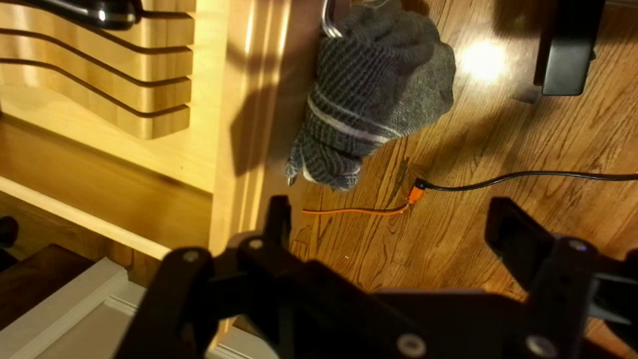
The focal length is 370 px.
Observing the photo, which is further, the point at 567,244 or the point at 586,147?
the point at 586,147

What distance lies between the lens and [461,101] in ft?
3.170

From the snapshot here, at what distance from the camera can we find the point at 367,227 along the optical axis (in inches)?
47.47

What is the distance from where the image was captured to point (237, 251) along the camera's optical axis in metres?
0.113

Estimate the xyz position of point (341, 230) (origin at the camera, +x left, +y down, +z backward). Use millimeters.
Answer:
(-68, 170, -1242)

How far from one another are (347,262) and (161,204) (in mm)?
1052

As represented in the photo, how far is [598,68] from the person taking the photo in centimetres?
84.6

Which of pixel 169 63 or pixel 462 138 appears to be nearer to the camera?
pixel 169 63

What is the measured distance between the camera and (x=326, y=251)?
1.296 m

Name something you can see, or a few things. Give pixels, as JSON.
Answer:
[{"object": "grey woven towel", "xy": [369, 89]}]

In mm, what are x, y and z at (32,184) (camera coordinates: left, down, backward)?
(231, 3, -292)

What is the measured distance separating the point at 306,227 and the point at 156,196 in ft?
3.255

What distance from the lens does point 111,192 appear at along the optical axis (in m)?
0.298

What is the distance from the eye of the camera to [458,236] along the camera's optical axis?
111.9 centimetres

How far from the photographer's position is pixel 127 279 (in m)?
1.730

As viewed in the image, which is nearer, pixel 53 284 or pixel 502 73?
pixel 502 73

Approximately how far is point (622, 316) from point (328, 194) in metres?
1.090
